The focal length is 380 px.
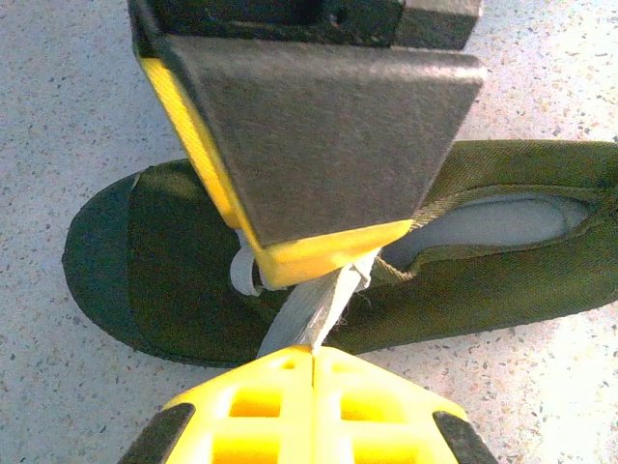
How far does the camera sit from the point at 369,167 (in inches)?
2.80

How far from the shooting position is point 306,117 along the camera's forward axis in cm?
6.0

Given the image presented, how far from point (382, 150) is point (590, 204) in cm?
13.0

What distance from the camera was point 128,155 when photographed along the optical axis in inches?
9.12

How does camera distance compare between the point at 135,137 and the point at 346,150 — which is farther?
the point at 135,137

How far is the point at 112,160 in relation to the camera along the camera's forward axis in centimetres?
23.2

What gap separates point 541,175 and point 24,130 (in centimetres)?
30.4

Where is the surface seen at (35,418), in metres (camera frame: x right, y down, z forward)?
(-0.141, 0.096, 0.191)

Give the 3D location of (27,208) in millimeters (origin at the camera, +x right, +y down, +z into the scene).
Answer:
(-174, -14, 230)

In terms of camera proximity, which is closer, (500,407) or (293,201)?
(293,201)

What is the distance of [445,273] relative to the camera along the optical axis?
0.500 feet

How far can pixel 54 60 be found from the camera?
0.27m

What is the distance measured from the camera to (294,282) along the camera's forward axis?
0.304ft

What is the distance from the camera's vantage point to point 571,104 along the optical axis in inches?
8.02

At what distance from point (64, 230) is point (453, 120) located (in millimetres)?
230

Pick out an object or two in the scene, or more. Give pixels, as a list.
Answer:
- flat woven lace strand [301,324]

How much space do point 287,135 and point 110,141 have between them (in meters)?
0.22

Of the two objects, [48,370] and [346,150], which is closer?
[346,150]
